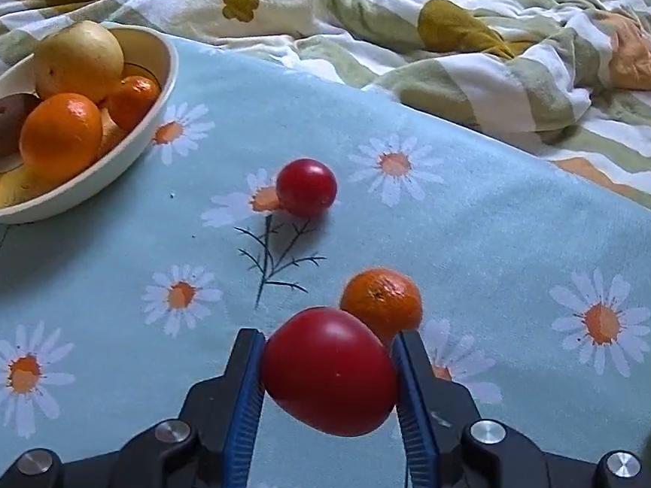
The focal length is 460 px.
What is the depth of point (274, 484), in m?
0.171
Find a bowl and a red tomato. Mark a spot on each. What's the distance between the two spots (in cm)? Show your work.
Bowl: pixel (150, 53), depth ~ 32.1 cm
Red tomato: pixel (325, 368), depth ~ 10.2 cm
Difference in the image plane ~ 21.5 cm
Depth difference = 32.1 - 10.2 = 21.9 cm
Total distance = sqrt(difference in the image plane**2 + depth difference**2) = sqrt(21.5**2 + 21.9**2) = 30.7 cm
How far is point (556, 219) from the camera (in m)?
0.240
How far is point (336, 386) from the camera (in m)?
0.101
